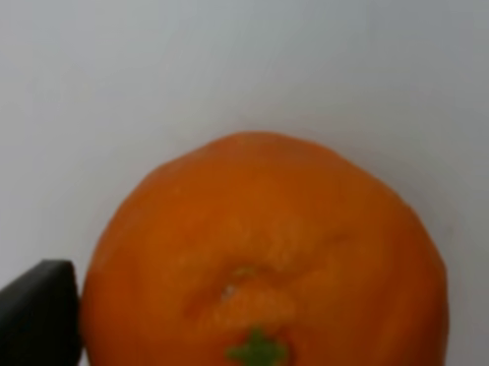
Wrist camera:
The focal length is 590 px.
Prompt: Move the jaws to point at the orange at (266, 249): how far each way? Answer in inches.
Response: Left 0.3 inches, up 0.8 inches.

